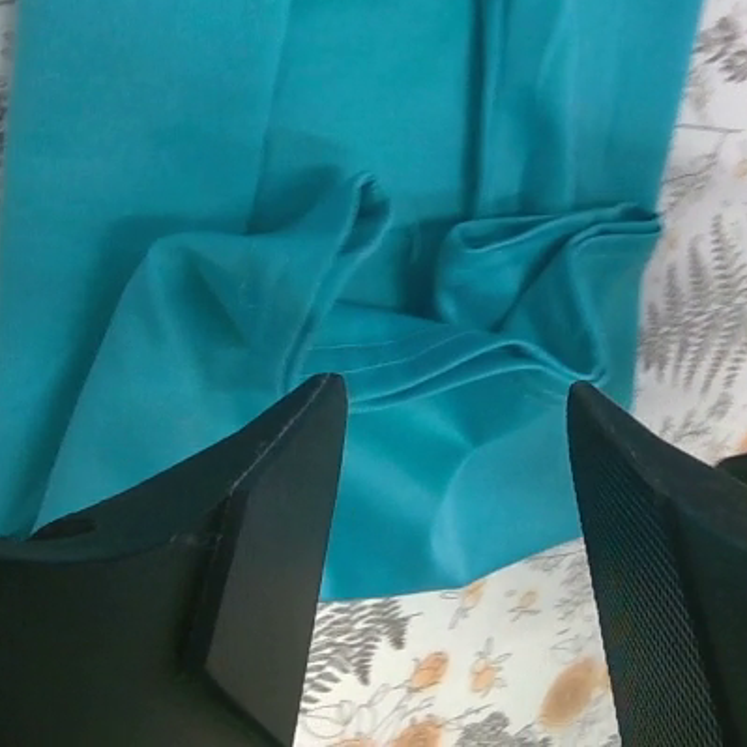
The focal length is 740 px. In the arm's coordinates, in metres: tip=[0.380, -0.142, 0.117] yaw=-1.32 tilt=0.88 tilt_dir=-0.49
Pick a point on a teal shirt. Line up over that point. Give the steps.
Teal shirt: at (345, 96)
Where the gripper would land: (322, 329)
Error right in the image ≈ 0.029 m
Error up in the image ≈ 0.058 m
Image right, in the arm's axes = (cos(yaw), sin(yaw)) = (cos(-1.32), sin(-1.32)) = (0.248, -0.969)
Image up, in the arm's axes = (-sin(yaw), cos(yaw)) = (0.969, 0.248)
Move = error right × image right + error up × image up = 0.029 × (0.248, -0.969) + 0.058 × (0.969, 0.248) = (0.063, -0.014) m
Target = tip + move = (0.380, -0.142) + (0.063, -0.014) = (0.443, -0.156) m
Distance to move = √(0.063² + (-0.014)²) = 0.065 m
Already lined up (within 0.02 m)? 0.065 ≥ 0.02, so no
